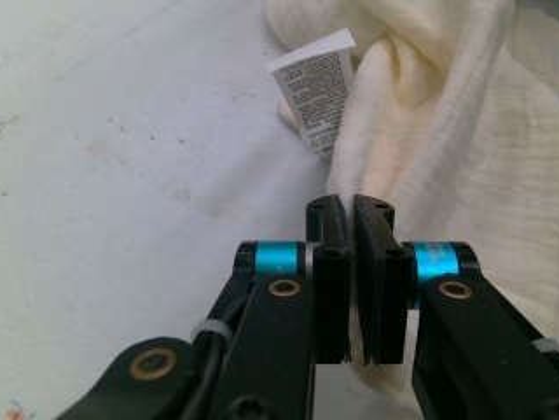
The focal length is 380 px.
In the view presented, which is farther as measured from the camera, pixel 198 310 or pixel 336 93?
pixel 336 93

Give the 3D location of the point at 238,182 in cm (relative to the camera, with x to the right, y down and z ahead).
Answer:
(-1.8, -1.2, 17.2)

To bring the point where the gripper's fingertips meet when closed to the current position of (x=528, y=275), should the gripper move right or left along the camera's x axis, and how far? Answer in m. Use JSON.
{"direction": "right", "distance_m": 0.065}

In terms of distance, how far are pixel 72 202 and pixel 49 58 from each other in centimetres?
10.6

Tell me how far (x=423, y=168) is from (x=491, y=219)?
35mm

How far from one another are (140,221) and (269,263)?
98 millimetres

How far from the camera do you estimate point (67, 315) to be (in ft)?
0.457

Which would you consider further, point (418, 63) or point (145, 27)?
point (145, 27)

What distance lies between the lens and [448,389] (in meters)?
0.063

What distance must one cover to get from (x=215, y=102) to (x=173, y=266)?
3.71 inches

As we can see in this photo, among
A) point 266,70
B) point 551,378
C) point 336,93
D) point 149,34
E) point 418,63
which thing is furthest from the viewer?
point 149,34

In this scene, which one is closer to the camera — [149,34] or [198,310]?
[198,310]

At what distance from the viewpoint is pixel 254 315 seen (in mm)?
62

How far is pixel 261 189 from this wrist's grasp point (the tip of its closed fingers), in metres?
0.065

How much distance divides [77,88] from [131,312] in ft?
0.436

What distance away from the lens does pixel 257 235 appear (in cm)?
15.7

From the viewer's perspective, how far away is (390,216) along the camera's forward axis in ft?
0.310

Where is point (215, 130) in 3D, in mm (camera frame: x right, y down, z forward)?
(-31, -39, 190)

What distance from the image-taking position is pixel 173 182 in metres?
0.172

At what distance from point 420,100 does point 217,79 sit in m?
0.109

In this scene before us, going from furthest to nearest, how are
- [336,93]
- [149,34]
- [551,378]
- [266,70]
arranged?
1. [149,34]
2. [266,70]
3. [336,93]
4. [551,378]

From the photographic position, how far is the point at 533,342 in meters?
0.058

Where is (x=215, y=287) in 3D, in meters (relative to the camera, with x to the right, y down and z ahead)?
(-0.024, 0.029, 0.144)

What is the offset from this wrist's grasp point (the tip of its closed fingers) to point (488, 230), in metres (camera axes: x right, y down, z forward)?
(0.062, 0.000, 0.028)

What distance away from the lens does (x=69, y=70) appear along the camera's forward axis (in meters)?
0.216

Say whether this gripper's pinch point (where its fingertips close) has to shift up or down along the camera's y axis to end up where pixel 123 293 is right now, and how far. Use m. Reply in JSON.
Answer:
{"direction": "down", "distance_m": 0.023}

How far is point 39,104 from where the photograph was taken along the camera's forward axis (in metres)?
0.201
